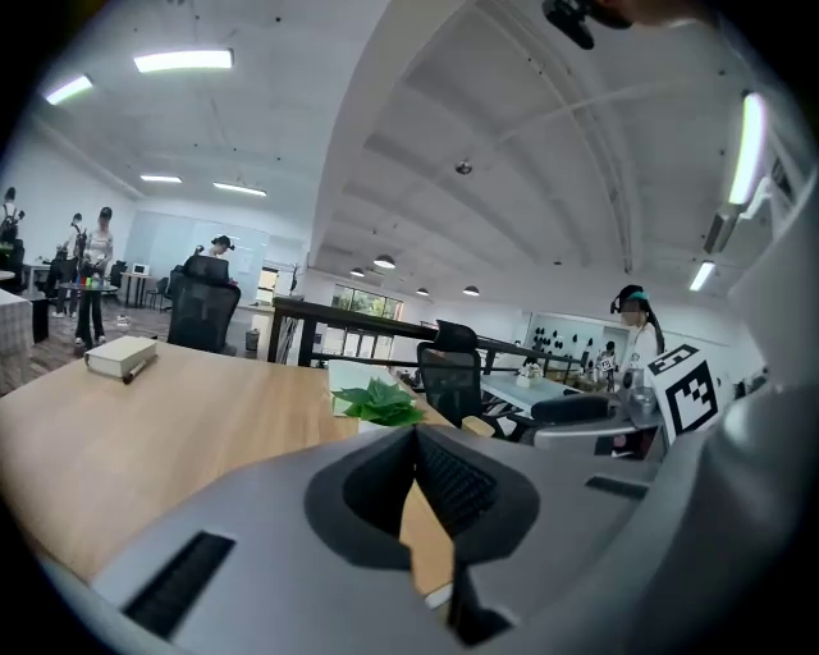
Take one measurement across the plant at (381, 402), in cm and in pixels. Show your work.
Actual size ≈ 18.0 cm
Edges: (336, 391), (423, 413)
Size in pixels = √((423 - 336)² + (413 - 391)²) = 90 px
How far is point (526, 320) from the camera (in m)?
6.418
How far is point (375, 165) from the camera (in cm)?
286.9
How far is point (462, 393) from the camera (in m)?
1.064
